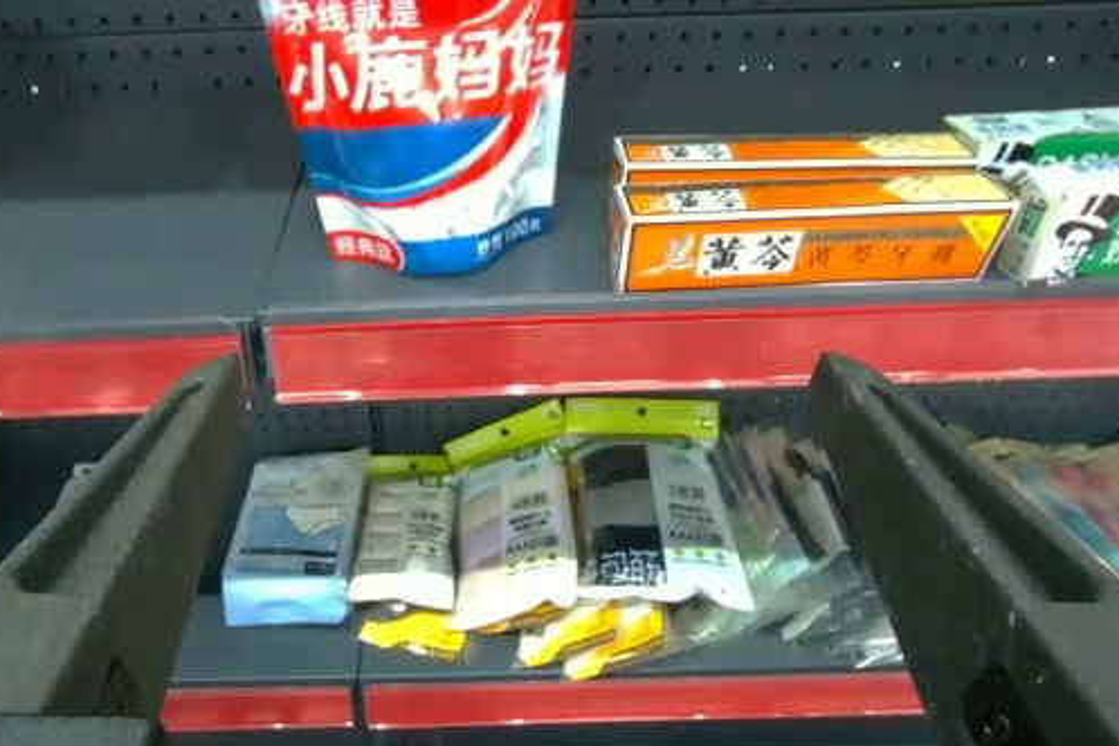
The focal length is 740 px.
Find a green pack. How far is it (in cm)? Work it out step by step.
Position in the image: (1102, 225)
Edge pixels: (1087, 160), (1097, 274)
Span in the image = √((1097 − 1087)² + (274 − 160)²) = 114 px
Physical span ≈ 5.8 cm
Depth = focal length × physical span ÷ span in the image = 740 × 5.8 ÷ 114 = 37.6 cm
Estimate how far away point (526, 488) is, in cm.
73.5
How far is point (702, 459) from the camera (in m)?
0.758
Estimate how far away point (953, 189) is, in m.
0.364
